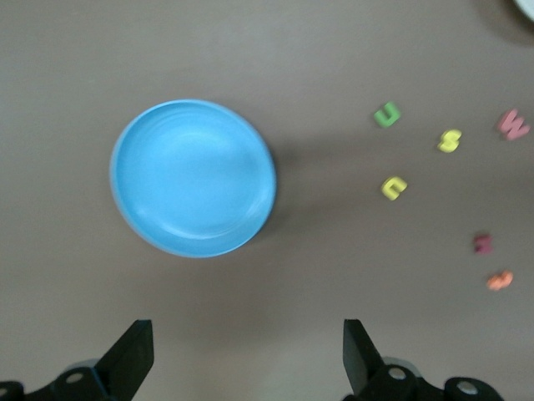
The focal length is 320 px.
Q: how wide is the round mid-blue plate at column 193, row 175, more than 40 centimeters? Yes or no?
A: No
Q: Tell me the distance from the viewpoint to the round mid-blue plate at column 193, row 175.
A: 40.7 centimeters
